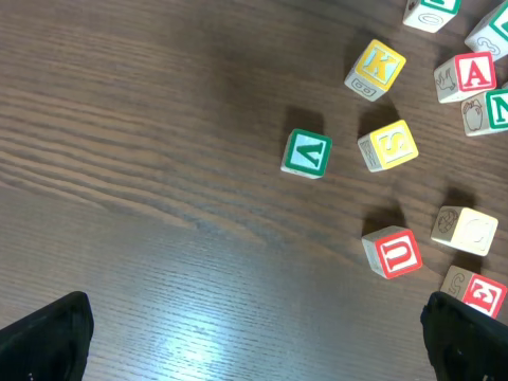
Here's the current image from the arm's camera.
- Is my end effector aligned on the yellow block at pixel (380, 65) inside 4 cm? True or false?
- false
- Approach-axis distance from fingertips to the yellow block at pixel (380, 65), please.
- 8.1 in.
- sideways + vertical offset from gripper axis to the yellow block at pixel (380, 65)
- 3.8 in right / 1.7 in up.
